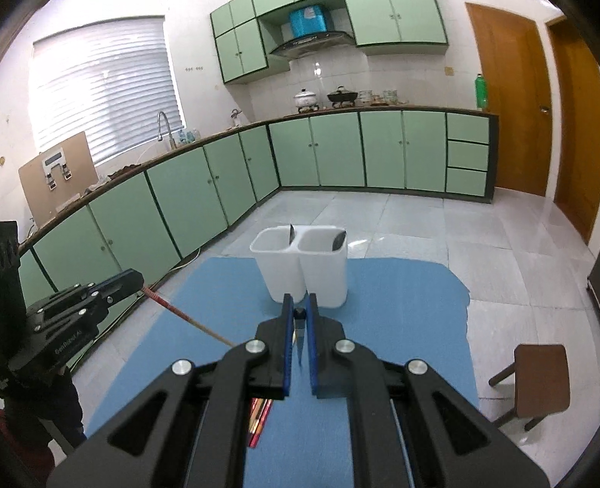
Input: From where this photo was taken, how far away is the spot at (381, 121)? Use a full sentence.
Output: The depth at the spot at (381, 121) is 1.56 m.
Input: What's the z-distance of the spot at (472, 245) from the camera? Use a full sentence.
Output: The z-distance from the camera to the spot at (472, 245) is 1.11 m.
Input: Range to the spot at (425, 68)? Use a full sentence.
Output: The depth at the spot at (425, 68) is 1.44 m.
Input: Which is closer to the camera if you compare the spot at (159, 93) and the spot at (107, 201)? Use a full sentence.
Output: Depth-wise, of the spot at (159, 93) and the spot at (107, 201), the nearer is the spot at (107, 201).
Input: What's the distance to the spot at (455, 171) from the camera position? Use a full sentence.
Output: Along the camera's viewing axis, the spot at (455, 171) is 1.48 m out.
